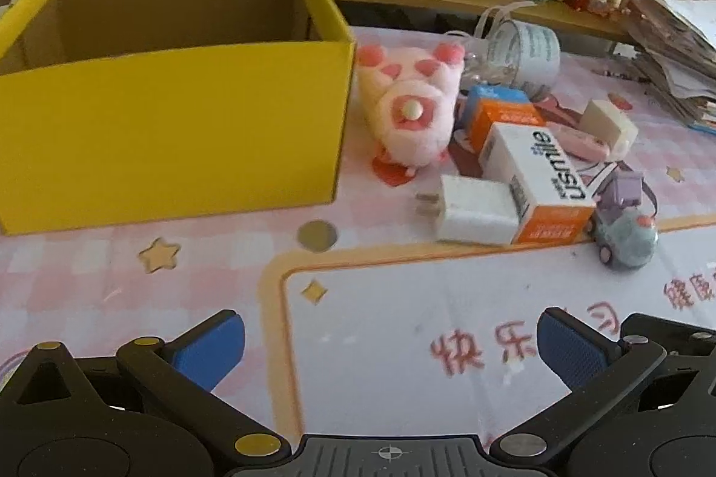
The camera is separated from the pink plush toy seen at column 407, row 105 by 30.0 centimetres.
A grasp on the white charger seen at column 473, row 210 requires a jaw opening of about 4.5 centimetres.
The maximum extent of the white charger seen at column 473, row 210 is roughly 7.0 centimetres.
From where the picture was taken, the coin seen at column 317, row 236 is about 28.4 centimetres away.
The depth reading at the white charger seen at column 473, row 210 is 28.9 centimetres.
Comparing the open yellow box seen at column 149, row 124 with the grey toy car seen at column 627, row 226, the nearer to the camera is the open yellow box.
